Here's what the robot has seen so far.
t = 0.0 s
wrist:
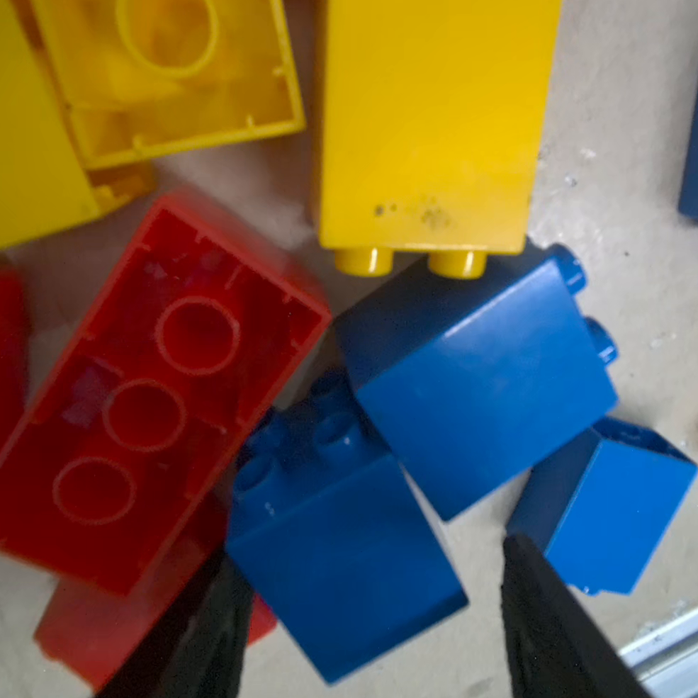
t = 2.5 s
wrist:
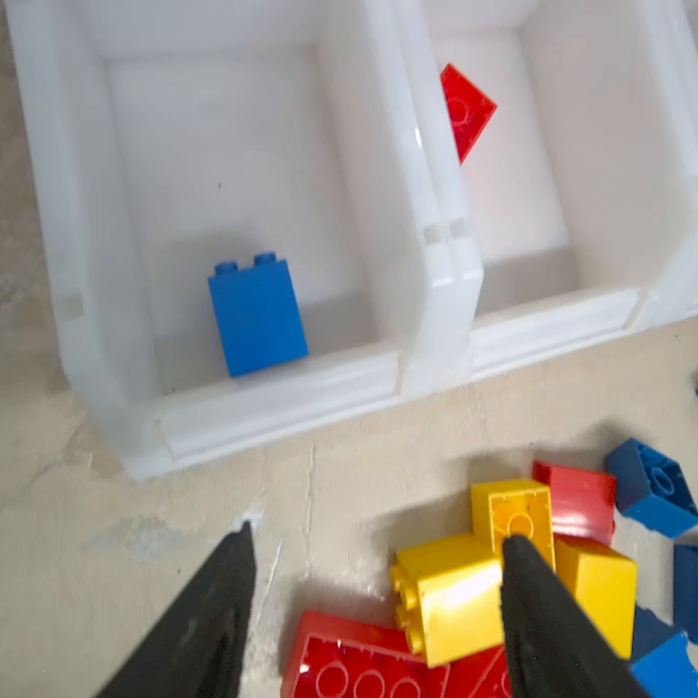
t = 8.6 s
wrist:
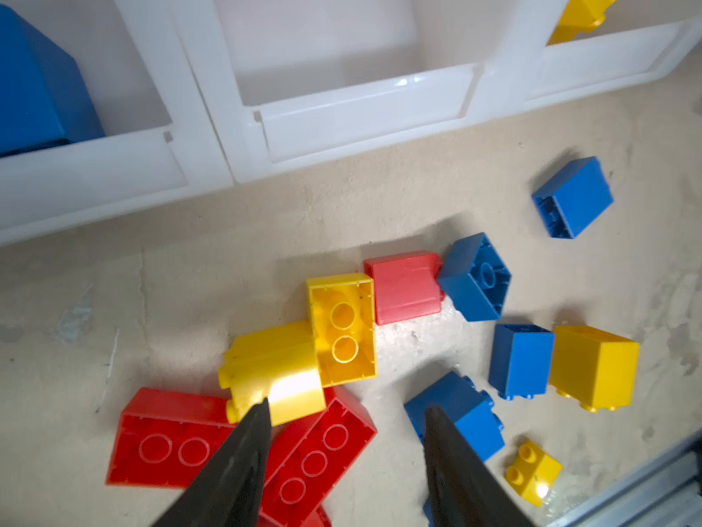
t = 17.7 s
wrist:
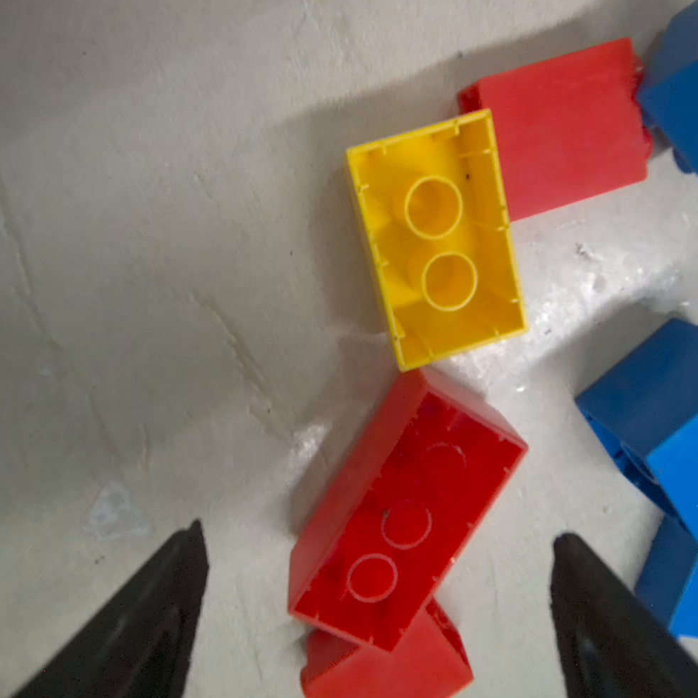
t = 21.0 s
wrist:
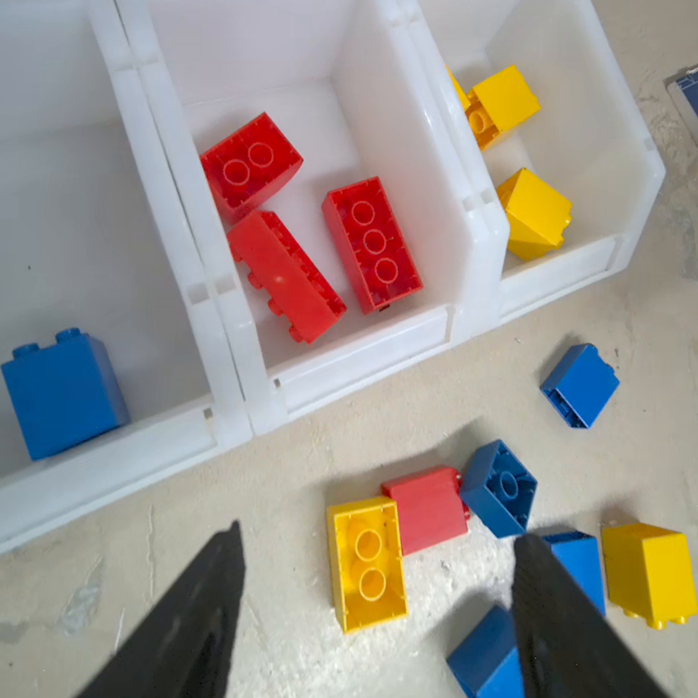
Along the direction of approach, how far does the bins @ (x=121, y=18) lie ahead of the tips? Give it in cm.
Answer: 15.2 cm
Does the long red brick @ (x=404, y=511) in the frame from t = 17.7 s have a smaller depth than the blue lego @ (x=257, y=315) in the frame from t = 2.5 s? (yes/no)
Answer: Yes
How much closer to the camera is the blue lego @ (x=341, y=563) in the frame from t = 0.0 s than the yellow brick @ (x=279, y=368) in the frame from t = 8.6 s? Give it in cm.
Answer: 4.6 cm
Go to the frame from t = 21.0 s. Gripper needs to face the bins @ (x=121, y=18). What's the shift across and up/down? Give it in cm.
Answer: Left: 9.8 cm and up: 9.3 cm
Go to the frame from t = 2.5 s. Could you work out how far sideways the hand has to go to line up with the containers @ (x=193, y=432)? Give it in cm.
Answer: Left: 6.5 cm
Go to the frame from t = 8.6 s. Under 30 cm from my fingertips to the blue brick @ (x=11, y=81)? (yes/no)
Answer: Yes
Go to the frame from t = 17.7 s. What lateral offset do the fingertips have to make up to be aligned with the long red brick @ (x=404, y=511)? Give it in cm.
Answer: Right: 0.8 cm
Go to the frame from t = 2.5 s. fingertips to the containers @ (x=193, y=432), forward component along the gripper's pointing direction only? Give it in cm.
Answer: 7.3 cm
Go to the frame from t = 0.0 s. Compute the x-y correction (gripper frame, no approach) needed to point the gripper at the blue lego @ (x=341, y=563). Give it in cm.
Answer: Left: 0.6 cm and up: 0.8 cm
